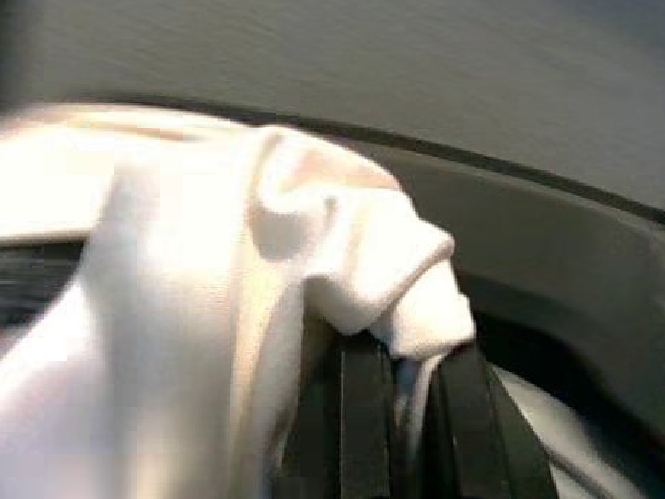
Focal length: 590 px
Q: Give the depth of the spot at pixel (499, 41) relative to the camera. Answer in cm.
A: 45.3 cm
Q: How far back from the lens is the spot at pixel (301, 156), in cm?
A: 9.9 cm
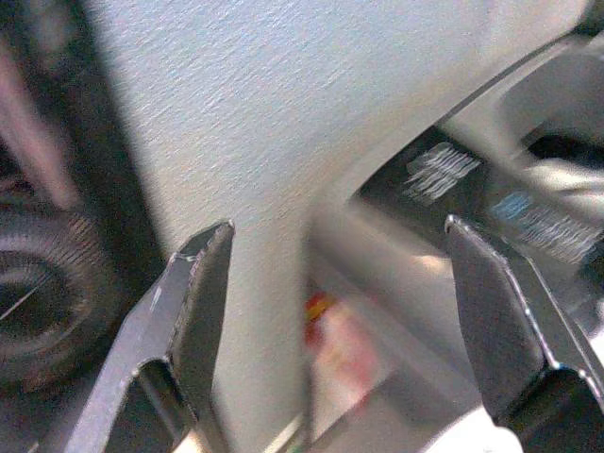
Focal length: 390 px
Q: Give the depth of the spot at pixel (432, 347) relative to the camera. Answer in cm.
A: 21.9 cm
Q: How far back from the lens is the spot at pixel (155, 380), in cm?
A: 6.7 cm
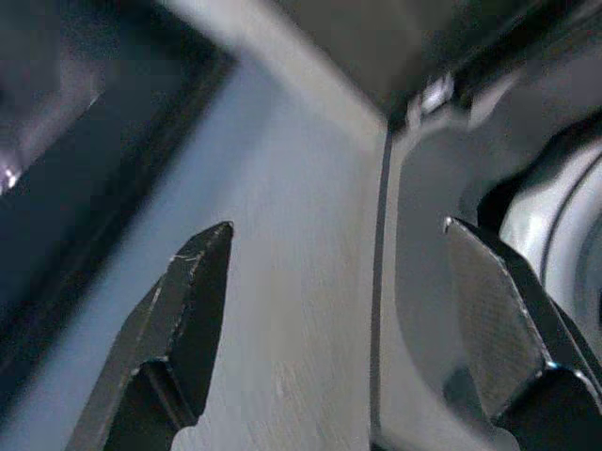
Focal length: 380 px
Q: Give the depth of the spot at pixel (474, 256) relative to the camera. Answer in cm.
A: 9.3 cm
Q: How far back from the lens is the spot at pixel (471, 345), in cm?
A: 9.1 cm
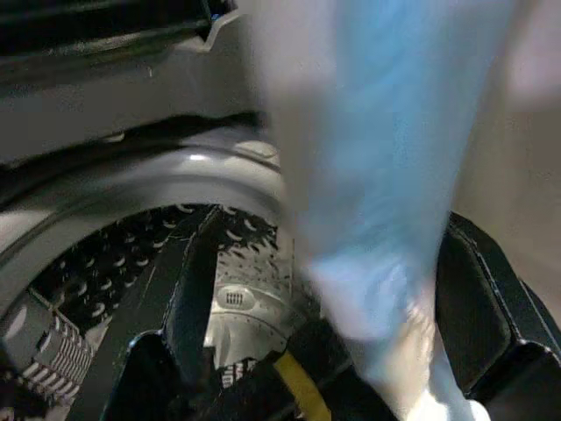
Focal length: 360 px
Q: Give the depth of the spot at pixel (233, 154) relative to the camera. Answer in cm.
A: 38.8 cm
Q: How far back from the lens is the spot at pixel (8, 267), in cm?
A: 34.9 cm
